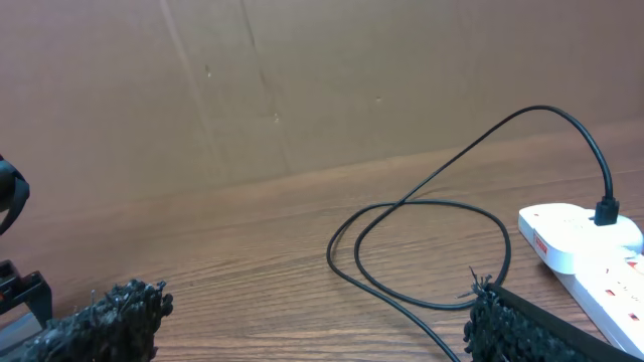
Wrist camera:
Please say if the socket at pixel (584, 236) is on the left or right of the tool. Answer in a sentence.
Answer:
In this image, the socket at pixel (584, 236) sits on the gripper's right.
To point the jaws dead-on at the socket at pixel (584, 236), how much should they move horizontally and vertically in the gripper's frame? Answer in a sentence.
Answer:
Aligning the claw with the socket at pixel (584, 236) in the gripper's frame takes 8.4 inches to the right and 3.1 inches down.
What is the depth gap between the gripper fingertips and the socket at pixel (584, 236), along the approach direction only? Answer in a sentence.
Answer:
Along where the gripper points, the separation between its tips and the socket at pixel (584, 236) is 5.8 inches.
